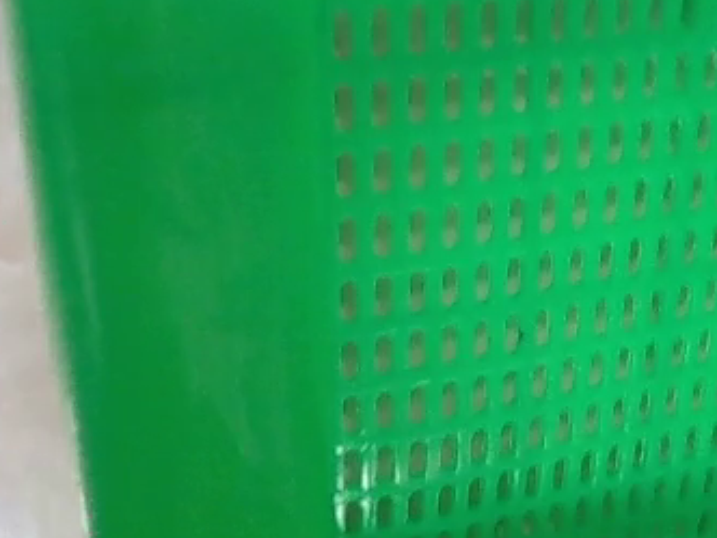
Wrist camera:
(1) What is the depth value of the point at (601, 152)? [metres] Round it. Number only.
Solution: 0.15
(2) Tell me the distance between the camera and the point at (579, 355). [metres] Round it. Number only.
Solution: 0.16
(3) Camera distance of the point at (584, 184)? [metres] Round it. Number only.
Solution: 0.15
(4) The point at (657, 117) is less than 0.075 m from camera, true?
Solution: No
(5) How long would a straight line from the point at (584, 184) to the point at (579, 355) be? [metres] Round it. Number only.
Solution: 0.03
(6) between the point at (623, 3) and the point at (614, 482) which is further from camera
Solution: point at (614, 482)
(7) 0.37 m: is the point at (536, 351) farther than that from the camera?
Solution: No
(8) how far the point at (623, 3) from the point at (614, 482)
[metres] Round it. Number only.
Solution: 0.09
